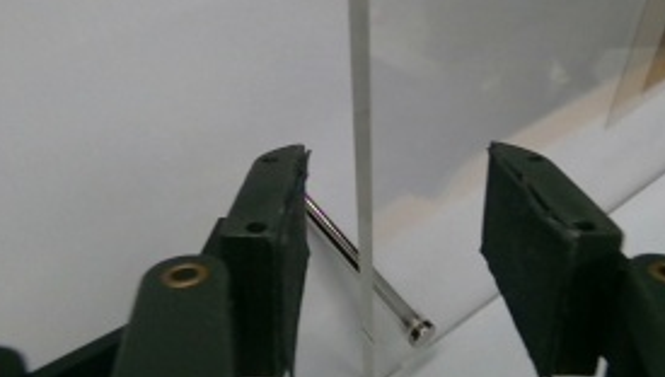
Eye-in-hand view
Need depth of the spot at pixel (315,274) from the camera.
about 15.7cm
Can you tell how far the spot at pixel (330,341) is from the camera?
about 14.5cm
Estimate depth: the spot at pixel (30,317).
about 14.3cm
